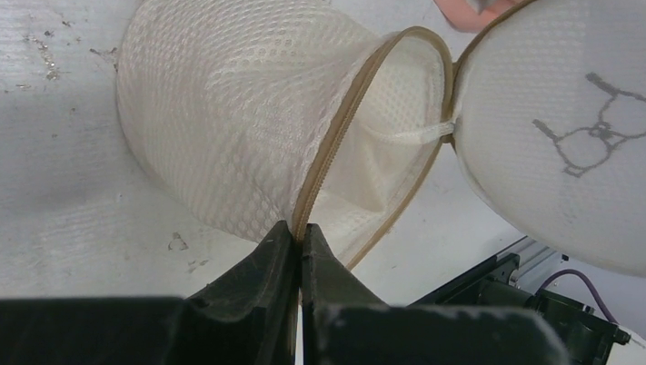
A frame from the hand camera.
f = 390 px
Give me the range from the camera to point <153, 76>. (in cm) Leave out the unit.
19.3
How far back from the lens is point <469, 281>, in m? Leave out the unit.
0.500
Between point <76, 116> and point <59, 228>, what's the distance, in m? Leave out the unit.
0.058
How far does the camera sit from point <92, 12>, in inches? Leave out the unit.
7.4
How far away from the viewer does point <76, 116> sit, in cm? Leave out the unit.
19.4
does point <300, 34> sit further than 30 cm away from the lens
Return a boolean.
false
